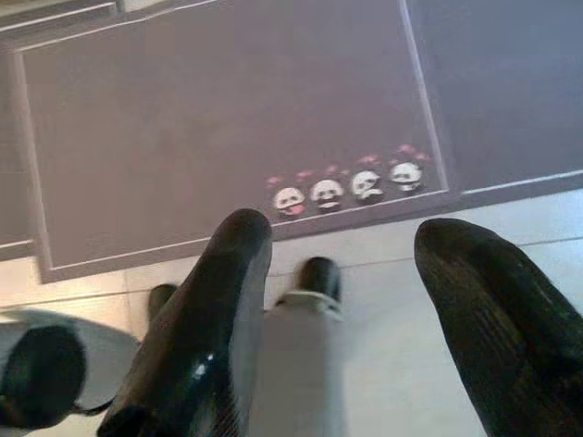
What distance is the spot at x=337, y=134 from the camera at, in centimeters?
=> 62.2 centimeters
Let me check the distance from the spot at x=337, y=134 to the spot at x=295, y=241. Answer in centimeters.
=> 19.0 centimeters
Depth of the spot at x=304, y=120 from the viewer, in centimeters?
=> 63.4 centimeters
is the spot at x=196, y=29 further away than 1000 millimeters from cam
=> no
